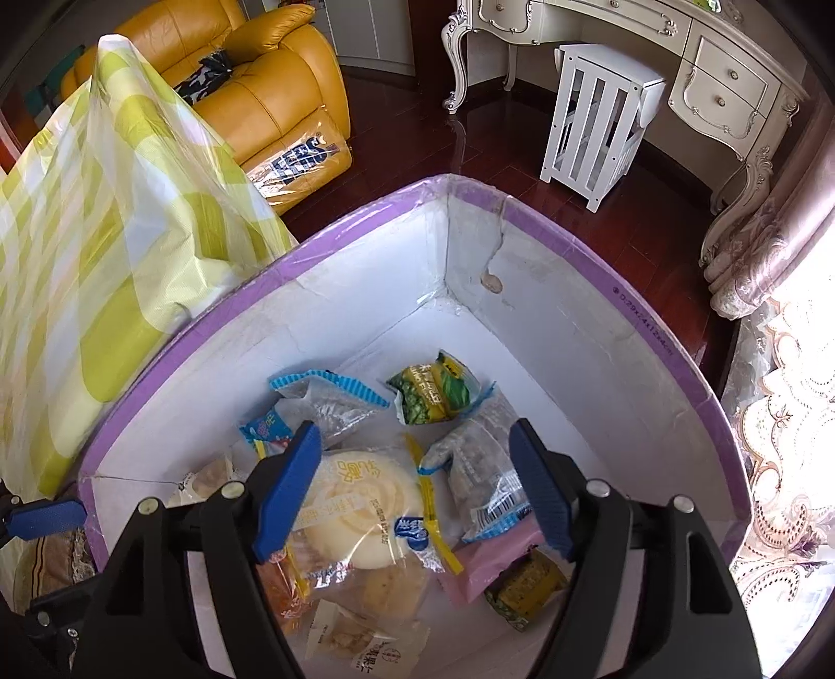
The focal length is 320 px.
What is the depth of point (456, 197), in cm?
15.1
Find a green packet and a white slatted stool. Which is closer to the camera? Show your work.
Green packet: pixel (433, 392), depth ≈ 19.5 cm
White slatted stool: pixel (601, 159), depth ≈ 70.6 cm
Comparison: 19.5 < 70.6
Closer: green packet
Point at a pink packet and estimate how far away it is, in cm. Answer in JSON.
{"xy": [482, 560], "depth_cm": 15.6}
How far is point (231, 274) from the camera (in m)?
0.138
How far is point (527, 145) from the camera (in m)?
1.023
